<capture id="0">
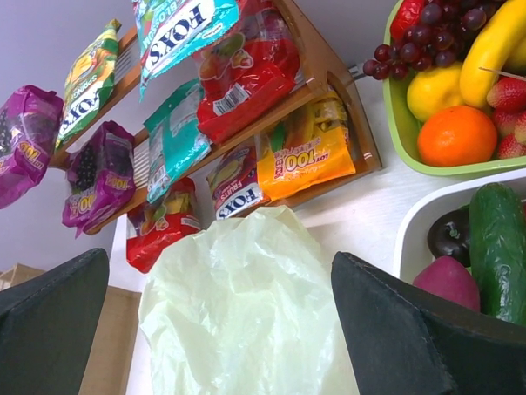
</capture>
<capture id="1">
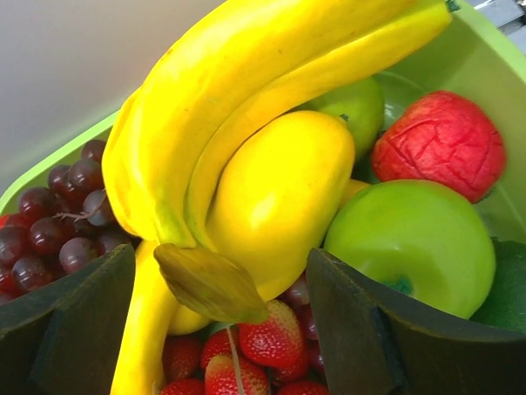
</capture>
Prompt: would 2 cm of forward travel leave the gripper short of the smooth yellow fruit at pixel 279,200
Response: Yes

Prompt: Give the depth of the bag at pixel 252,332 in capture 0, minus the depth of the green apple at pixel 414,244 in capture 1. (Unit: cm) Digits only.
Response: 33.9

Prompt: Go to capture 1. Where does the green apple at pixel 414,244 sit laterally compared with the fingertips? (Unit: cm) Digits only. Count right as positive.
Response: 8.2

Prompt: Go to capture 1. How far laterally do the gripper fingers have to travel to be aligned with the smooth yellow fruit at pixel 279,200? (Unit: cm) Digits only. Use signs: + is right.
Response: 2.8

